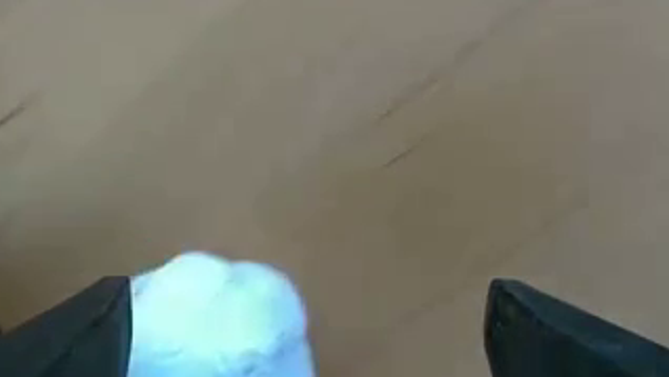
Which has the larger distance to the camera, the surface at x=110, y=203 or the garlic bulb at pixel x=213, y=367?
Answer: surface at x=110, y=203
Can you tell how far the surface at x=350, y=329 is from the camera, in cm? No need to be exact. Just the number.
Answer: 20
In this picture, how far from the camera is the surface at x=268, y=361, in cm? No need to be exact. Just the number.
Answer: 16
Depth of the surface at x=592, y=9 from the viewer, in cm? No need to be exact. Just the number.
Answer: 18
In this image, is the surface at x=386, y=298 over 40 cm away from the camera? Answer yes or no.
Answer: No
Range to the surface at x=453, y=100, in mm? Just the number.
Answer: 185
